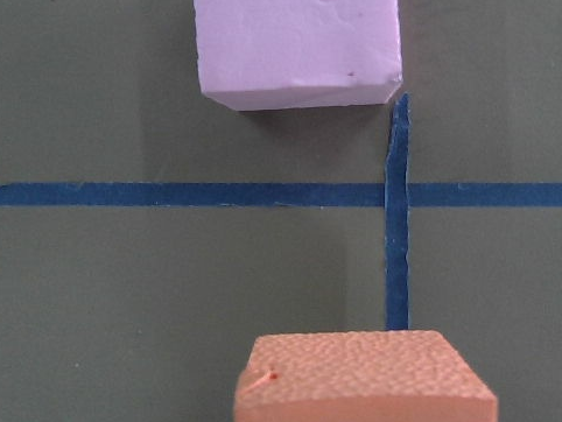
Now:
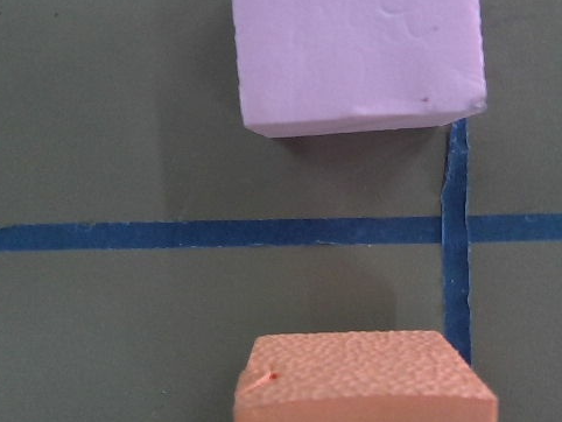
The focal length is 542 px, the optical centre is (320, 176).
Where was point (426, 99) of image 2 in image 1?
[351, 74]
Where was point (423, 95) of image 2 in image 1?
[350, 70]
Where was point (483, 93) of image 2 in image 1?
[399, 69]
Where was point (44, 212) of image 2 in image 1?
[39, 173]
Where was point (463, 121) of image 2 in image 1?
[405, 100]
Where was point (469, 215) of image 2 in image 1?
[409, 182]
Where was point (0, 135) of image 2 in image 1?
[2, 105]
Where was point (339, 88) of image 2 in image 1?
[280, 62]
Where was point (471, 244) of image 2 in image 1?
[410, 208]
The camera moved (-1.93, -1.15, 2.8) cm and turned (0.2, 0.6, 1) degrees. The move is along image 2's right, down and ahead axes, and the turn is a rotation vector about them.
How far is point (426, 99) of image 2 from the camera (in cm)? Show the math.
Same point in image 1: (351, 74)
Lens distortion: small
Corrected for the turn = (351, 74) rotated by (-0.2, -0.6, -1) degrees = (344, 76)
Disparity in x = 344 - 426 = -82 px
Pixels from centre = 344 - 320 = 24 px
Depth = (focal length * move right - pixels from centre * move ahead) / disparity = (542 * (-1.93) - 24 * 2.8) / (-82) = (-1046.06 - 67.2) / (-82) = -1113.26 / (-82) = 13.6 cm
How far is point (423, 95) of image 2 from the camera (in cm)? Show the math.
Same point in image 1: (350, 70)
Lens distortion: small
Corrected for the turn = (350, 70) rotated by (-0.2, -0.6, -1) degrees = (342, 72)
Disparity in x = 342 - 423 = -81 px
Pixels from centre = 342 - 320 = 22 px
Depth = (focal length * move right - pixels from centre * move ahead) / disparity = (542 * (-1.93) - 22 * 2.8) / (-81) = (-1046.06 - 61.6) / (-81) = -1107.66 / (-81) = 13.7 cm
